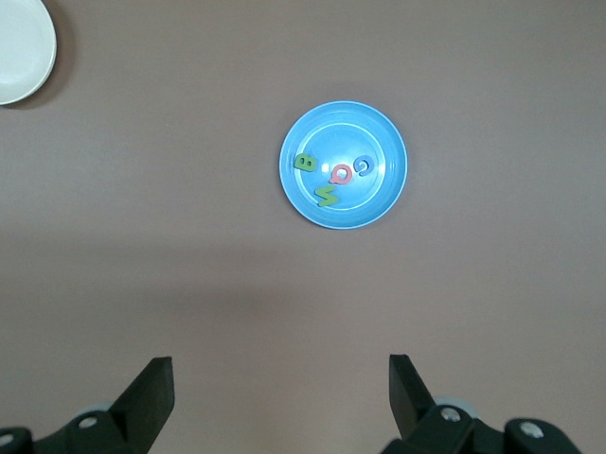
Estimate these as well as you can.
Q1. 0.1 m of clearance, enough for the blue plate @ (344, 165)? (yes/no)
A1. No.

